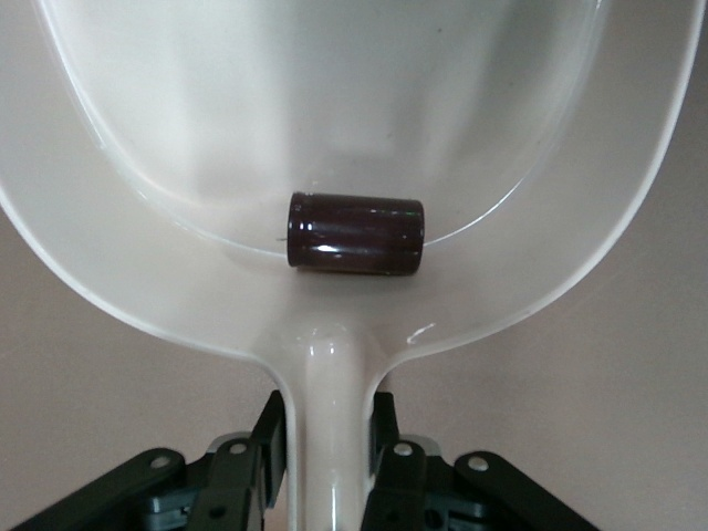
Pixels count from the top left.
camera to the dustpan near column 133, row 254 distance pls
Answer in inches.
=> 6.2 inches
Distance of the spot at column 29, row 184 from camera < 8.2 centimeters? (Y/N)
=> N
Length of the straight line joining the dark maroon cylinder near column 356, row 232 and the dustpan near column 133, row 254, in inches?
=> 3.2 inches
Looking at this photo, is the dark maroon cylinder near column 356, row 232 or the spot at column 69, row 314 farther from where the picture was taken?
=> the spot at column 69, row 314
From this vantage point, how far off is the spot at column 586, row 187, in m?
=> 0.150 meters
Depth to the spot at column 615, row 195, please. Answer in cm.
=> 14.0 centimeters
